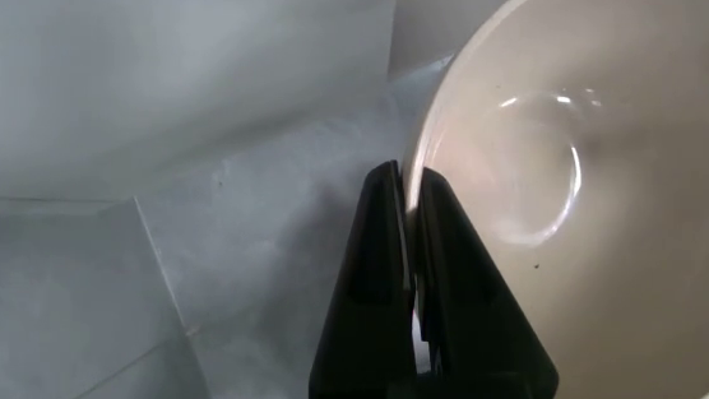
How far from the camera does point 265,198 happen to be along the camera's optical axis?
0.684 metres

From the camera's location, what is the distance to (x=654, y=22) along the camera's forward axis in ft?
0.405

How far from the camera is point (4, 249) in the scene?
1.430 ft

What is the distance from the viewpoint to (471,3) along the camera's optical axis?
1.822 feet

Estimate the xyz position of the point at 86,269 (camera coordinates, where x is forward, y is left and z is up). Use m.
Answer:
(0.535, 0.336, -0.088)

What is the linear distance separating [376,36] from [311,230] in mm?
381

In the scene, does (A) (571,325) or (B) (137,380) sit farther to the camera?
(B) (137,380)

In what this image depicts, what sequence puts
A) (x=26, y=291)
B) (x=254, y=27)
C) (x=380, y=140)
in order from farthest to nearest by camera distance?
1. (x=380, y=140)
2. (x=26, y=291)
3. (x=254, y=27)

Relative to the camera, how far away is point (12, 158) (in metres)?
0.328

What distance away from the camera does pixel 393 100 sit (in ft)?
2.234

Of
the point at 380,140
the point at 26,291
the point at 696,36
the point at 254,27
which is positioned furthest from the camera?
the point at 380,140

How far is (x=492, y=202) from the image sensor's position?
16.4cm

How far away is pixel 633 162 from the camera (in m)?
0.161

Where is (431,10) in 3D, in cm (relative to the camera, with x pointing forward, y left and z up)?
(55.6, -10.5, 25.5)

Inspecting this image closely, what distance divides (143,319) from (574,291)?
60.8 centimetres

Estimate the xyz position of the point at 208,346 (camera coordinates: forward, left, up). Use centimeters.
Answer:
(68.9, 23.7, -24.0)

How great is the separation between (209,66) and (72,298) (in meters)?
0.365

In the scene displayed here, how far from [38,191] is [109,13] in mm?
303

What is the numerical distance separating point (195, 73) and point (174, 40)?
53 mm

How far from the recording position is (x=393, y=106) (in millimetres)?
680

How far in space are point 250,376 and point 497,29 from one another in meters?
0.702

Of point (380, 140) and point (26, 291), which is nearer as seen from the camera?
point (26, 291)

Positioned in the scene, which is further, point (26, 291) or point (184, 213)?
point (184, 213)
